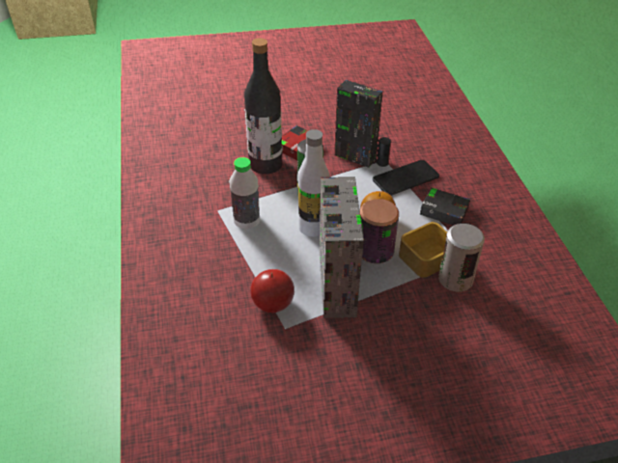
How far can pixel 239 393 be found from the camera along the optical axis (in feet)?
3.542

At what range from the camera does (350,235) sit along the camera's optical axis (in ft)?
3.481

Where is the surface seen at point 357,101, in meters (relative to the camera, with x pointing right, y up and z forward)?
(0.103, 0.275, 1.400)

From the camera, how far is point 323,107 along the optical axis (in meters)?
1.675

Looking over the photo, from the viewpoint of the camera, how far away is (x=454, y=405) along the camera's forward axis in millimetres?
1061

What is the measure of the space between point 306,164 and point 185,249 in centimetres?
29.6

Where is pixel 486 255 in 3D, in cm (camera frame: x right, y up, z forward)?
(35.3, -4.7, 130.5)

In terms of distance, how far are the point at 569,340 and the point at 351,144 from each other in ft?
2.053

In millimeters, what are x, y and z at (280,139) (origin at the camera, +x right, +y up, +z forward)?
(-62, 200, 1444)

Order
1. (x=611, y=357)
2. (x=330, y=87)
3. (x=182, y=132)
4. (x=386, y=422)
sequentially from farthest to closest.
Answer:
(x=330, y=87) → (x=182, y=132) → (x=611, y=357) → (x=386, y=422)

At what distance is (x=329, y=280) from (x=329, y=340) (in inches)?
4.47

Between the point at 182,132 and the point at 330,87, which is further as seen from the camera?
the point at 330,87

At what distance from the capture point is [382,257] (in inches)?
49.96

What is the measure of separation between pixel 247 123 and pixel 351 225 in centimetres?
44.3

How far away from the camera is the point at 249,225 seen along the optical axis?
1.349 metres

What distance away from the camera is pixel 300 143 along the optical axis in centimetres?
134.1

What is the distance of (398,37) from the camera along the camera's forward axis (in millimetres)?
1946

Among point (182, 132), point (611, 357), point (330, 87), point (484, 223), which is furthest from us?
point (330, 87)

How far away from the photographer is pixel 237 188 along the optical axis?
4.210ft

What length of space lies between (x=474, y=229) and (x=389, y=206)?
0.537ft

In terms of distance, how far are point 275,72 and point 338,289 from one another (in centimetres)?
85.3

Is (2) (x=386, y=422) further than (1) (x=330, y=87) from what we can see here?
No
